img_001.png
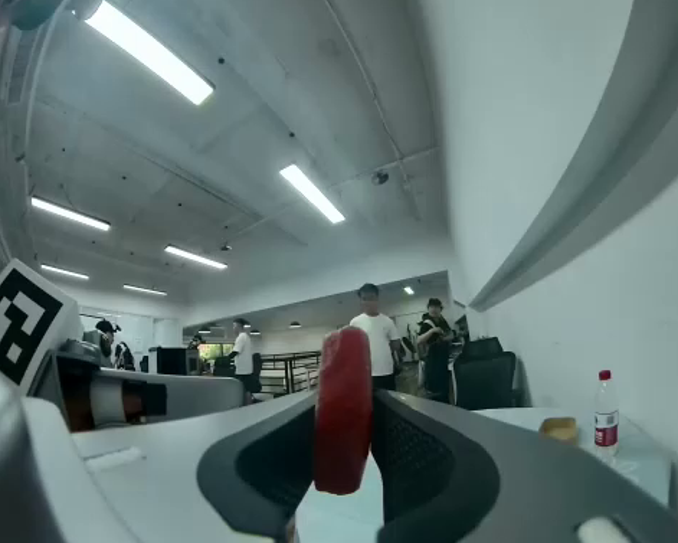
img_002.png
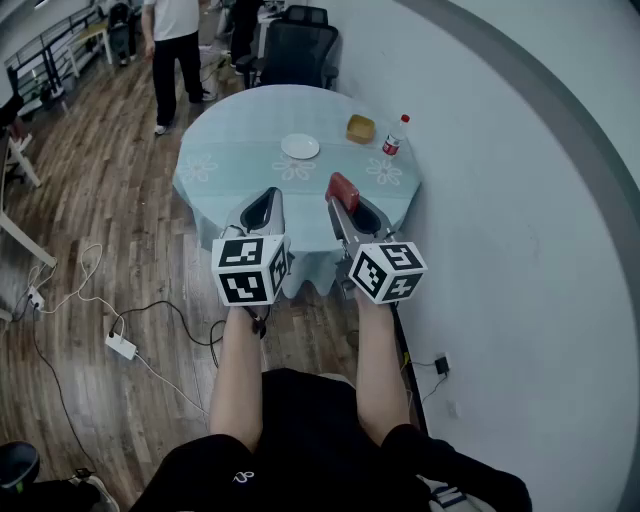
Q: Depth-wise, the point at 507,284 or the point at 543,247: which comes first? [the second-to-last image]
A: point at 543,247
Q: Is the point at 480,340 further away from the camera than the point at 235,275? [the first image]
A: No
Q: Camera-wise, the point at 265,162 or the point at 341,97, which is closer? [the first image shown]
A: point at 341,97
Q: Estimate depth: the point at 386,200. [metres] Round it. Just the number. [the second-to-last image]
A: 3.2
